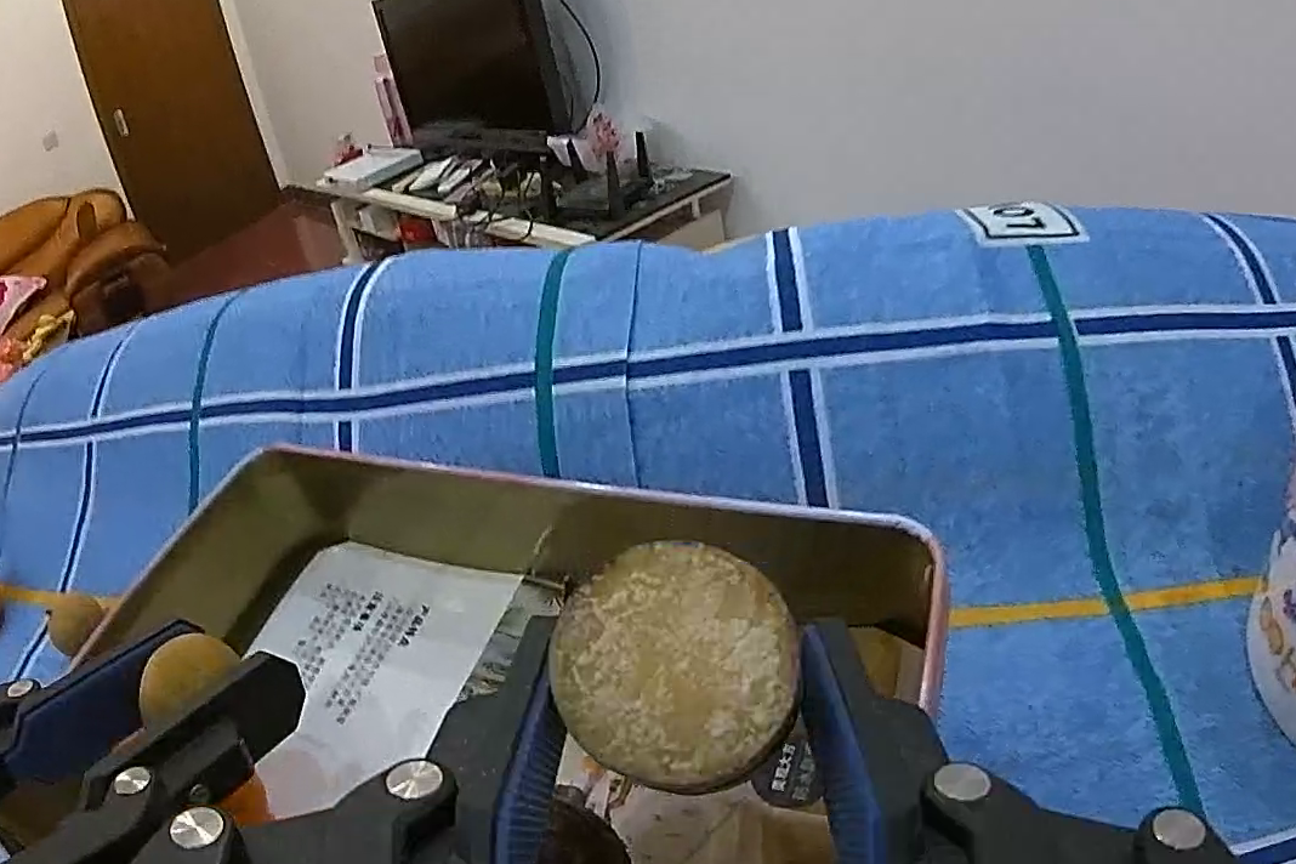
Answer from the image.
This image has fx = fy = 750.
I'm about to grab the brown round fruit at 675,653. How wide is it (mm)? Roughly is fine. From the image, the width of the brown round fruit at 675,653 is estimated at 35 mm.
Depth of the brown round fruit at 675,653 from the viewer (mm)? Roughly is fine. The scene depth at the brown round fruit at 675,653 is 100 mm.
